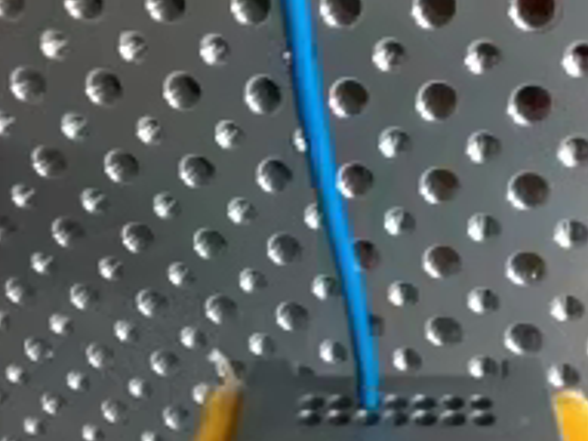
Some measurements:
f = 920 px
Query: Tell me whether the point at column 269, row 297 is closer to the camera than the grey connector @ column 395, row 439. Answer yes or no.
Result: no
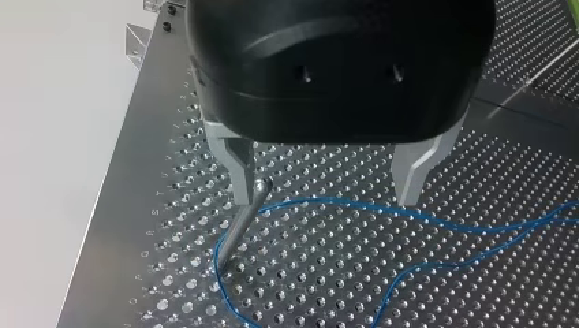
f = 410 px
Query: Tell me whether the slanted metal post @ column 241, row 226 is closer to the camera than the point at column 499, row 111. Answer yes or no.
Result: yes
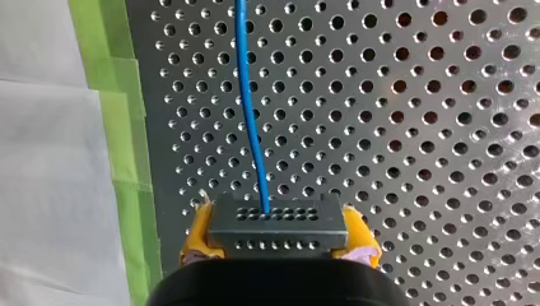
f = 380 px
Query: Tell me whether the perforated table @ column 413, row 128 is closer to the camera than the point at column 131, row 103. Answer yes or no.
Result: yes
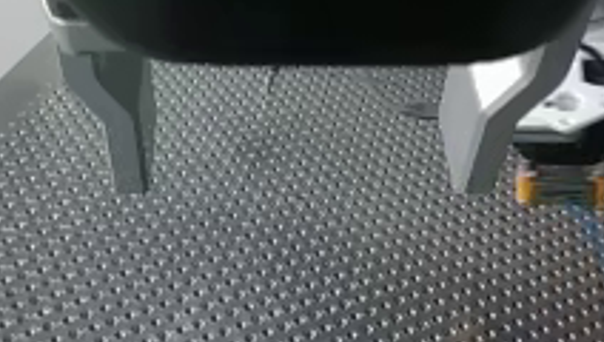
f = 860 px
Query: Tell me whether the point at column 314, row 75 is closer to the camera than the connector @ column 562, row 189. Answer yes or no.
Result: no
